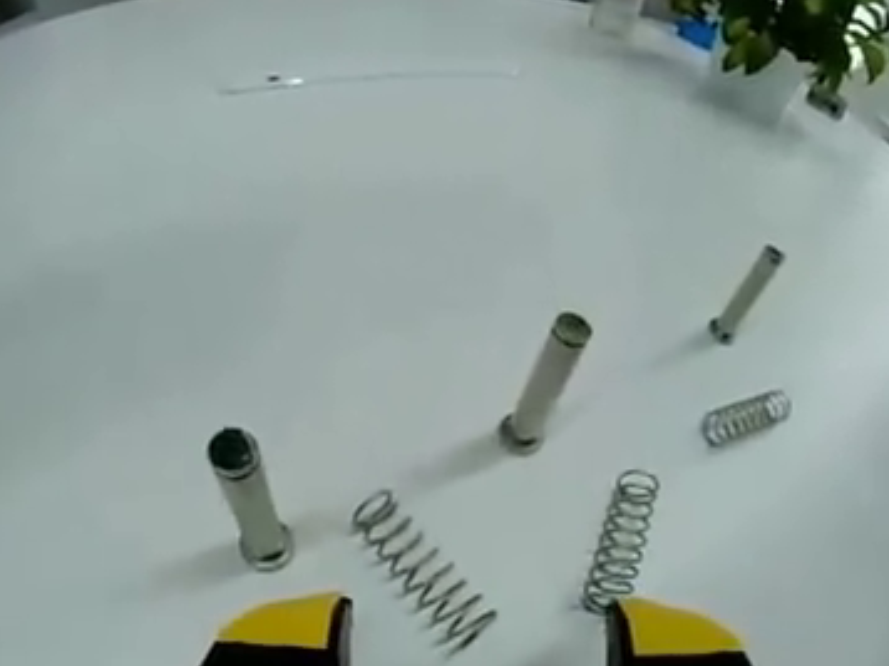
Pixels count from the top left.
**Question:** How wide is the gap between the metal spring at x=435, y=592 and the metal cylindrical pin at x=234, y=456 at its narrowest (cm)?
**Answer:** 2.0 centimetres.

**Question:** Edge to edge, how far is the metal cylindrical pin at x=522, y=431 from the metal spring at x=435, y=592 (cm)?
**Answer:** 4.6 centimetres.

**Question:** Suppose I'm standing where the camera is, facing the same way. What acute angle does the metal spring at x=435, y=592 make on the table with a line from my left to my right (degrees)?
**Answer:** 53°.

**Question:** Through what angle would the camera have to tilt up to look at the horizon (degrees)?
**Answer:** 45°.

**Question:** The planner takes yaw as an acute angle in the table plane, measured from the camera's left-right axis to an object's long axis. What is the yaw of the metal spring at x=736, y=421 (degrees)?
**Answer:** 19°.

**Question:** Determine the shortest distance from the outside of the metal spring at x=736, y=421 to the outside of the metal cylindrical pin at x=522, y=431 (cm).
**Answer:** 7.6 centimetres.

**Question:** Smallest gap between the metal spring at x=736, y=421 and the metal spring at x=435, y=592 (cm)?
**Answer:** 12.0 centimetres.

